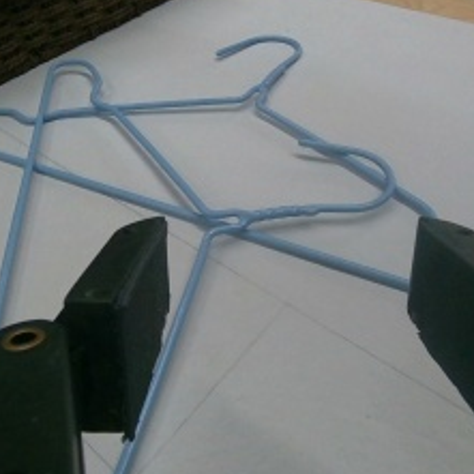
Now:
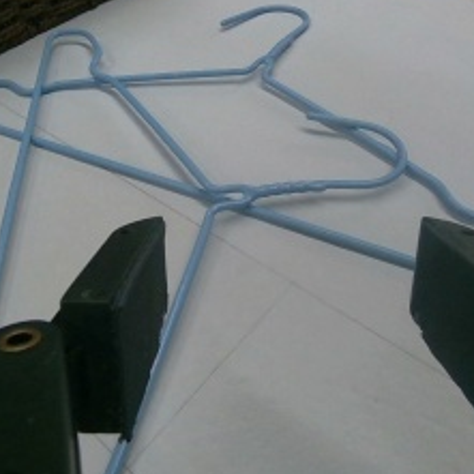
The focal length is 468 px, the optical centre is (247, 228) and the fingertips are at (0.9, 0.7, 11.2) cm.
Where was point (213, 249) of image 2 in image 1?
[210, 272]
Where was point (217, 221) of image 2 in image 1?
[214, 245]
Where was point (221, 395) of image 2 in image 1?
[219, 413]
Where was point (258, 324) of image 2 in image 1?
[254, 344]
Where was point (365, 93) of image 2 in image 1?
[355, 120]
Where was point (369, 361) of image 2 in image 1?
[361, 378]
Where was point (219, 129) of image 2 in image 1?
[216, 156]
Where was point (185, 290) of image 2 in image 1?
[184, 312]
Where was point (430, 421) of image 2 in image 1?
[419, 436]
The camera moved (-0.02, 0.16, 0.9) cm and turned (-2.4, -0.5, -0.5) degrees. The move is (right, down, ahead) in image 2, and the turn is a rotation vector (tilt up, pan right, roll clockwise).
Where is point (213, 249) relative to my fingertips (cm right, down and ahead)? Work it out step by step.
Same point in image 1: (210, 272)
Lens distortion: small
With the camera's turn undone = (210, 272) rotated by (2.4, 0.5, 0.5) degrees = (214, 252)
Shift in y = 252 - 249 = 3 px, too small to triangulate
Depth ≈ 21.1 cm
Right of the camera = (x - centre x) · depth / focal length = (213 - 247) · 21.1 / 468 = -1.5 cm
Down from the camera = (y - centre y) · depth / focal length = (249 - 228) · 21.1 / 468 = 0.9 cm
From the fingertips = (right, down, depth) - fingertips = (-1.5, 0.9, 21.1) - (0.9, 0.7, 11.2) = (-2.4, 0.2, 9.9) cm
Between the fingers? no
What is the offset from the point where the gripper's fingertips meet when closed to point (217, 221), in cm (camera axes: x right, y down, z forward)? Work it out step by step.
Same point in image 1: (214, 245)
Lens distortion: small
With the camera's turn undone = (214, 245) rotated by (2.4, 0.5, 0.5) degrees = (218, 225)
Shift in y = 225 - 221 = 4 px, too small to triangulate
Depth ≈ 22.2 cm
Right of the camera = (x - centre x) · depth / focal length = (217 - 247) · 22.2 / 468 = -1.4 cm
Down from the camera = (y - centre y) · depth / focal length = (221 - 228) · 22.2 / 468 = -0.3 cm
From the fingertips = (right, down, depth) - fingertips = (-1.4, -0.3, 22.2) - (0.9, 0.7, 11.2) = (-2.3, -1.0, 11.0) cm
Between the fingers? no
